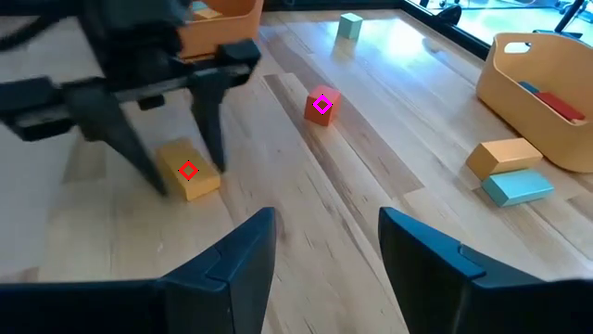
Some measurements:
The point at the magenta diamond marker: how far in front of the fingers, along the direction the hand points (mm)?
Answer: Roughly 228 mm ahead of the tips.
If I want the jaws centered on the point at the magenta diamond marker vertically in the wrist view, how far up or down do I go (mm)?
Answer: I'd say 6 mm up.
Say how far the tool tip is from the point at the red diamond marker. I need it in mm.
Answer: 172 mm away.
